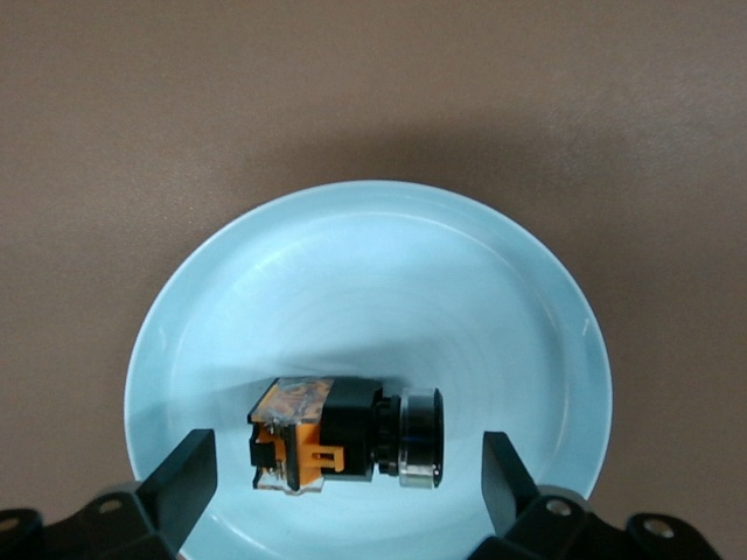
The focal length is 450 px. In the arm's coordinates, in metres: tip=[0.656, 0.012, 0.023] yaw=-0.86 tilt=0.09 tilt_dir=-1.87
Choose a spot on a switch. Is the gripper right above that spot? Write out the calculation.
Switch: at (344, 432)
Where the gripper would land: (348, 456)
Offset right in the image ≈ -0.001 m
Offset up in the image ≈ 0.016 m
Image right, in the arm's axes = (cos(yaw), sin(yaw)) = (cos(-0.86), sin(-0.86)) = (0.652, -0.758)
Image up, in the arm's axes = (-sin(yaw), cos(yaw)) = (0.758, 0.652)
Move = offset right × image right + offset up × image up = -0.001 × (0.652, -0.758) + 0.016 × (0.758, 0.652) = (0.011, 0.011) m
New position = tip + move = (0.656, 0.012) + (0.011, 0.011) = (0.667, 0.023) m
Distance to move = √(0.011² + 0.011²) = 0.016 m
Lined up (within 0.02 m)? 0.016 < 0.02, so yes
